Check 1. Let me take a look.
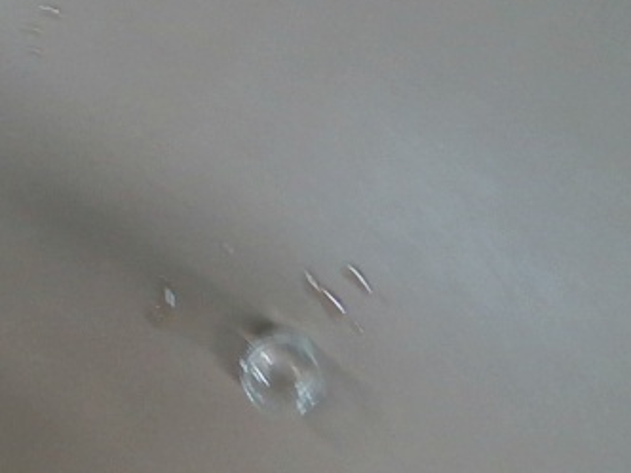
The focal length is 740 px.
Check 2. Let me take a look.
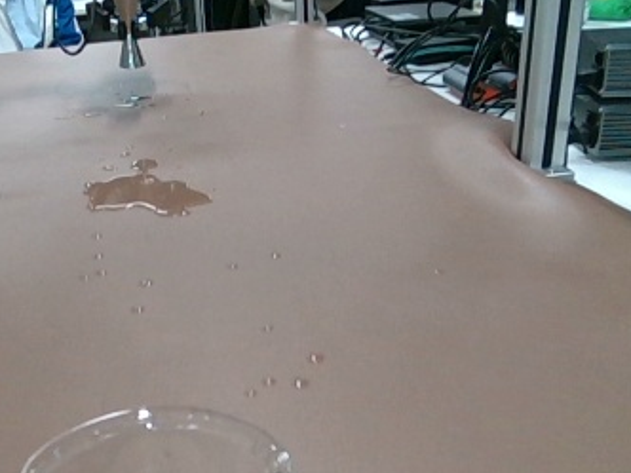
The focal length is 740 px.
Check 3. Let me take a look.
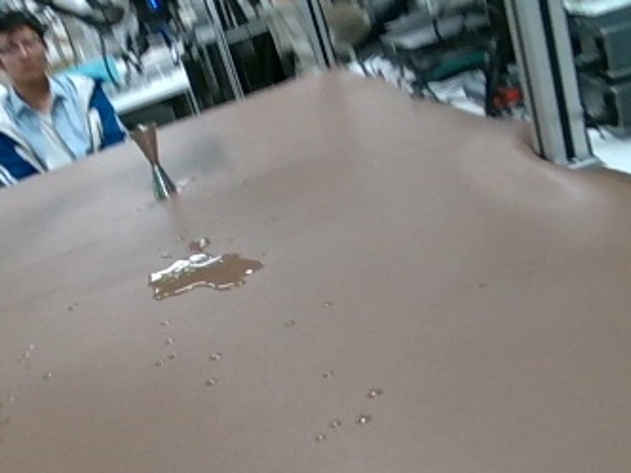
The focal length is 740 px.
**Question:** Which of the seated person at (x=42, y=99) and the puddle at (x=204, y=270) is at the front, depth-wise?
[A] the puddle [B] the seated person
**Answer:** A

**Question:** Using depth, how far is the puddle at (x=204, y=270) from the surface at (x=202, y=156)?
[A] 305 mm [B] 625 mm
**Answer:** B

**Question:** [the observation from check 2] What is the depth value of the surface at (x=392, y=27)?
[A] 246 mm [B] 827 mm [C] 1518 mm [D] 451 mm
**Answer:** C

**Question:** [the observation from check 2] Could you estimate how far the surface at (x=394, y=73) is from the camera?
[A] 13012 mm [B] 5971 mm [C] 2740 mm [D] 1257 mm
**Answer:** D

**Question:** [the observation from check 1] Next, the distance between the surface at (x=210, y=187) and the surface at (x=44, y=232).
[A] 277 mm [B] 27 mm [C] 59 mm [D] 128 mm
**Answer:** D

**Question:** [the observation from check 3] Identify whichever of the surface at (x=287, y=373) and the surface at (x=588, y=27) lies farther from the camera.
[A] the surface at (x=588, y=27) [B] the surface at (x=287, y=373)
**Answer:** A

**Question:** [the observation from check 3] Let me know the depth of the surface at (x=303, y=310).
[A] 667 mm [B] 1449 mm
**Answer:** A

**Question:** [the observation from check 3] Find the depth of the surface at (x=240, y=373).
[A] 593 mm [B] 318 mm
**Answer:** A

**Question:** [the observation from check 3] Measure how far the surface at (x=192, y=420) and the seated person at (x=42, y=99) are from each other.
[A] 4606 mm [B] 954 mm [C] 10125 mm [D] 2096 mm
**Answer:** D

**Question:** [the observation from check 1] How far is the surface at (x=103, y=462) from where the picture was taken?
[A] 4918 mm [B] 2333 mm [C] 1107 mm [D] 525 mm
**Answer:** D

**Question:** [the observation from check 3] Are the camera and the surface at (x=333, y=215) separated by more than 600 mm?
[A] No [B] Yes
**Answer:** B

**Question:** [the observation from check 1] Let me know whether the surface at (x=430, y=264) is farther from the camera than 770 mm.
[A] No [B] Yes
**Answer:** A

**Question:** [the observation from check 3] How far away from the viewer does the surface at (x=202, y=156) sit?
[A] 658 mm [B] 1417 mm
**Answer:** B

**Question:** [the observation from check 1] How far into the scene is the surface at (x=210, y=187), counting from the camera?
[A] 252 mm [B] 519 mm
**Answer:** B

